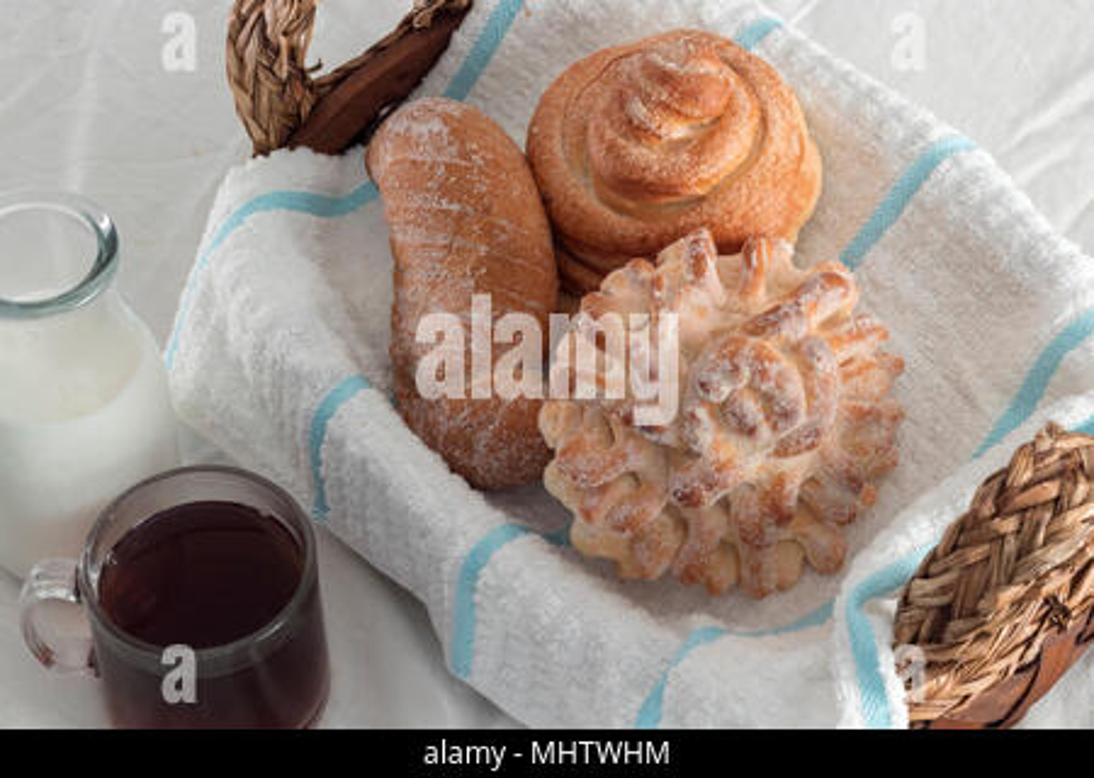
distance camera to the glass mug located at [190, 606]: 73 cm
